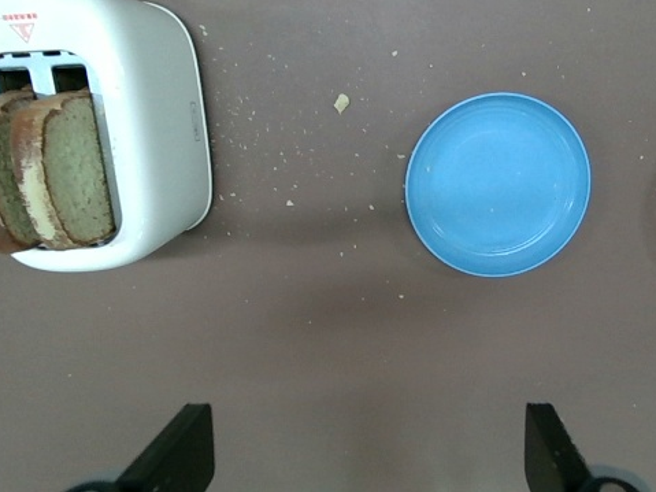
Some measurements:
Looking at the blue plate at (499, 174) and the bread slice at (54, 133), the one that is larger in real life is the blue plate.
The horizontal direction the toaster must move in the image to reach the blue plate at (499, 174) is right.
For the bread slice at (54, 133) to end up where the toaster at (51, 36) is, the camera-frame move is 2.4 centimeters left, 7.6 centimeters up and 3.3 centimeters forward.
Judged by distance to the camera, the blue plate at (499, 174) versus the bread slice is farther.
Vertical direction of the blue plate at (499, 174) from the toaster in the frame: down
